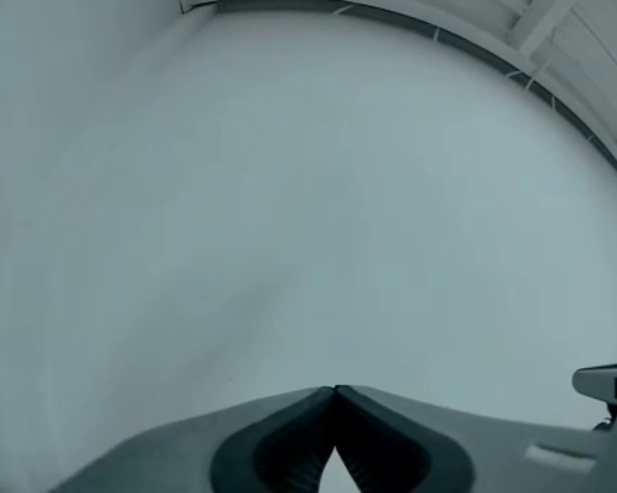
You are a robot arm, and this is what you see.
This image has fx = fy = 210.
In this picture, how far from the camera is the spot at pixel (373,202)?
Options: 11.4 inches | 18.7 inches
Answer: 18.7 inches
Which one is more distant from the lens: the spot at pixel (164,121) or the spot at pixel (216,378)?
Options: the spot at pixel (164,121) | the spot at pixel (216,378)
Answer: the spot at pixel (164,121)
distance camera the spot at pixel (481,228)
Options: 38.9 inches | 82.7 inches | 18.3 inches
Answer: 18.3 inches
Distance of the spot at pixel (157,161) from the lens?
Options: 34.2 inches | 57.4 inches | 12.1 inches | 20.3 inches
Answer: 20.3 inches
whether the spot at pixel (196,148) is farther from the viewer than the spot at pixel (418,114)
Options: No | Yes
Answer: No
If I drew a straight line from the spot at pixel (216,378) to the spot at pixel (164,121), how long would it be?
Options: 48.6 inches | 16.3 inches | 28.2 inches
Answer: 28.2 inches
